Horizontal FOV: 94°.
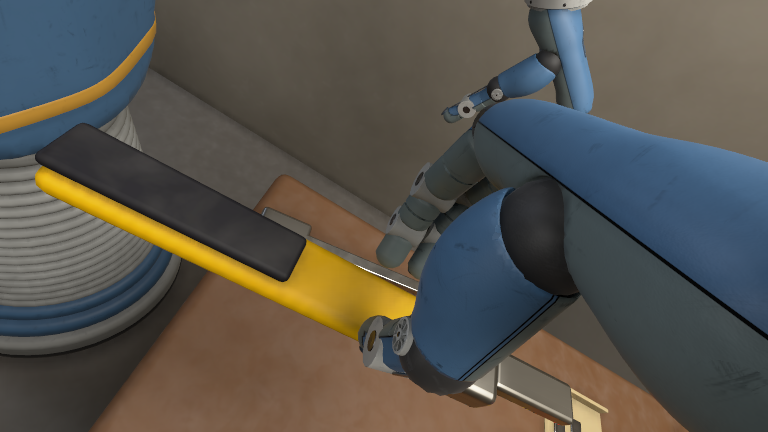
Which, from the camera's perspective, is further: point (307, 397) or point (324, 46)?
point (324, 46)

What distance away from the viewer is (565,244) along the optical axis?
10.0cm

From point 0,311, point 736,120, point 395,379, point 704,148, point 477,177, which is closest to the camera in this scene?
point 704,148

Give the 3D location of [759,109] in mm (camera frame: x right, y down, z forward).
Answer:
(1098, -311, 1053)

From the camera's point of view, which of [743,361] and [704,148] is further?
[704,148]

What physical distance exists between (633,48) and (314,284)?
1.208 metres

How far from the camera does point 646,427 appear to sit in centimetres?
82.6

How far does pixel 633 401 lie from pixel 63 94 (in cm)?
123.9

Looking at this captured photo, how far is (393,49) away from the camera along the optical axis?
4.043 ft

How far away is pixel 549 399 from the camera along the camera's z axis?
1.035 ft

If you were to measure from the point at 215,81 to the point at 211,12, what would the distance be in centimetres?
29.6

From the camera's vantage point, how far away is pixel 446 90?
1283 millimetres

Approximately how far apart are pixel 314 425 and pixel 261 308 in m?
0.180

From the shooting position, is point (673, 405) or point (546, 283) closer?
point (673, 405)

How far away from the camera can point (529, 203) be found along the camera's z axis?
110 millimetres

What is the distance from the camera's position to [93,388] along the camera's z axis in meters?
1.003

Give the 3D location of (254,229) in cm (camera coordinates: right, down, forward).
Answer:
(-9.2, 1.0, 25.6)

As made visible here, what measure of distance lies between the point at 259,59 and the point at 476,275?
1529 mm

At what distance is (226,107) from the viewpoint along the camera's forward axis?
163.9 cm

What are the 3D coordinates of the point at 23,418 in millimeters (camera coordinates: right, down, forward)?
(-914, 513, 913)

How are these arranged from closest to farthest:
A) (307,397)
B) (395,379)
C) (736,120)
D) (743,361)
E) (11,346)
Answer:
(743,361) < (307,397) < (395,379) < (11,346) < (736,120)

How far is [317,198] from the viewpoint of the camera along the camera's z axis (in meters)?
0.694

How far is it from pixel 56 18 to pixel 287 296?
47.1 cm
